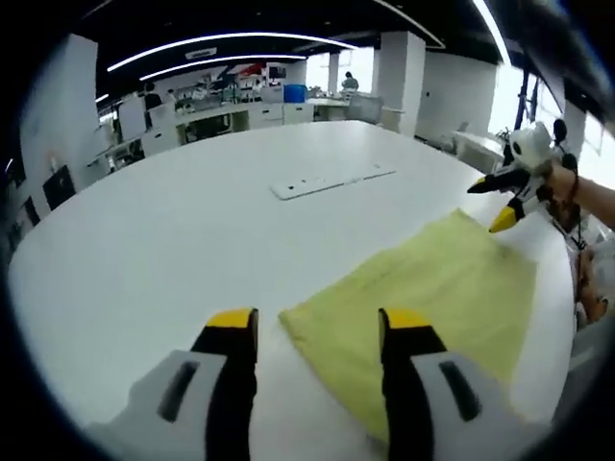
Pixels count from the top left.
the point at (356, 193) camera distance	1 ft
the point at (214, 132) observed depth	8 ft
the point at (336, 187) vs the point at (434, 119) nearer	the point at (336, 187)
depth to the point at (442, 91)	10 ft
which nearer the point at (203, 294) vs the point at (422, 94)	the point at (203, 294)
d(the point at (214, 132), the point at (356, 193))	10 ft
